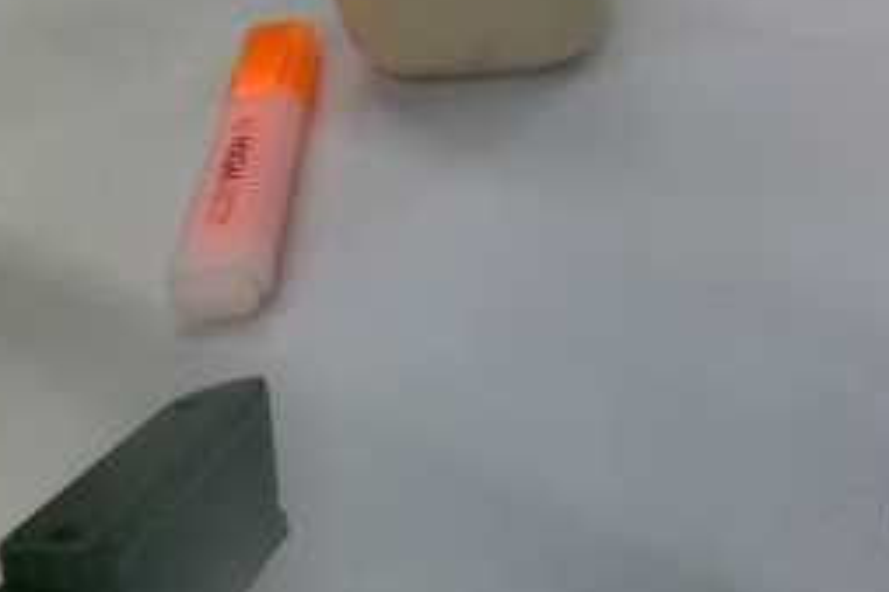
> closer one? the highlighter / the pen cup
The highlighter
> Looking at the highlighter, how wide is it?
24 mm
